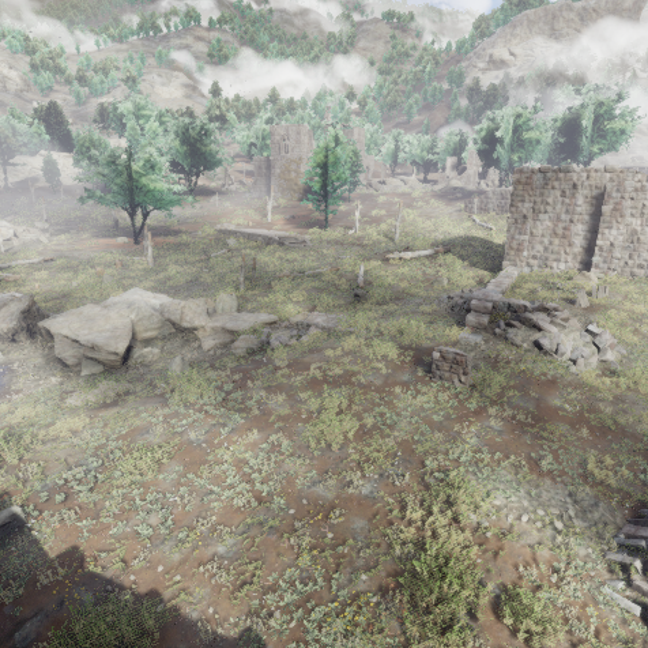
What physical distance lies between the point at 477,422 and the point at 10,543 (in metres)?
11.6

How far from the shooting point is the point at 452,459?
11.7 m

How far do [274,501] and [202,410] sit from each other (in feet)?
13.2

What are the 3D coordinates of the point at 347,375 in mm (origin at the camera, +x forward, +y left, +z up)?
(15408, -878, -1775)

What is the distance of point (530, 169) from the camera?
24649 millimetres

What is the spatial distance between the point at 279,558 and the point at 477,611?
401cm

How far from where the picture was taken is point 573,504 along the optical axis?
10.3 metres

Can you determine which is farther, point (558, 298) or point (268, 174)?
point (268, 174)

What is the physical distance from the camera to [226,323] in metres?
21.6

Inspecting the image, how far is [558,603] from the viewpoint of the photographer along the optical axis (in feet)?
27.1

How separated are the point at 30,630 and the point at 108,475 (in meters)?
3.39

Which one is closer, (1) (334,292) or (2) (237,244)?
(1) (334,292)

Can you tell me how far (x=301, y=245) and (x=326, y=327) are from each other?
2449 cm

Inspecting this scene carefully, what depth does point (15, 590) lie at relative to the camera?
29.6 feet

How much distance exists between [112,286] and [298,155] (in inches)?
1725

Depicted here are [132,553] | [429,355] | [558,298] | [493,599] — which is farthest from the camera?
[558,298]

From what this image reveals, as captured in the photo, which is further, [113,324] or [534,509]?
[113,324]

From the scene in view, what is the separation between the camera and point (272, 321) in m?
21.8

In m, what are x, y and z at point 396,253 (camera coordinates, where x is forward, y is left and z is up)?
(31.59, -5.42, 5.21)

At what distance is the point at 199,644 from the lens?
26.1 feet

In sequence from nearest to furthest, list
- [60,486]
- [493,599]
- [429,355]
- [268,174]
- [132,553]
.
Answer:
[493,599]
[132,553]
[60,486]
[429,355]
[268,174]

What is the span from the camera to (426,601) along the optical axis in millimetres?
8075

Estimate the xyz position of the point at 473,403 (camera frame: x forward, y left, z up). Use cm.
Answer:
(1366, -479, -253)
